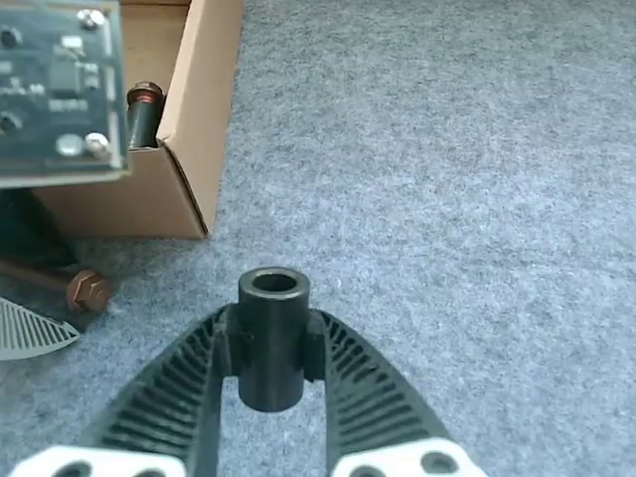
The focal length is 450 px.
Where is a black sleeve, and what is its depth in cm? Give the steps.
Location: (271, 349)
Edge pixels: (232, 337), (305, 341)
Size in pixels = sqrt((305 - 232)**2 + (341 - 337)**2) = 73 px
Real size ~ 2.0 cm
Distance = focal length * real size / size in pixels = 450 * 2.0 / 73 = 12.3 cm
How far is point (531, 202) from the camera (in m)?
0.214
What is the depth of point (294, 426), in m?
0.167
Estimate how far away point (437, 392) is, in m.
0.171
